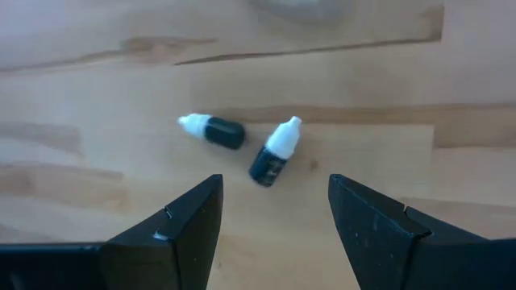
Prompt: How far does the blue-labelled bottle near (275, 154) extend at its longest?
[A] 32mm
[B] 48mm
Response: B

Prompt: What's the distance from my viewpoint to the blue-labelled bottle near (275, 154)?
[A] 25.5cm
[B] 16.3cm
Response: B

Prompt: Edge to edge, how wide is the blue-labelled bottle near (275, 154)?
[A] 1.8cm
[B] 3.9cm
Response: A

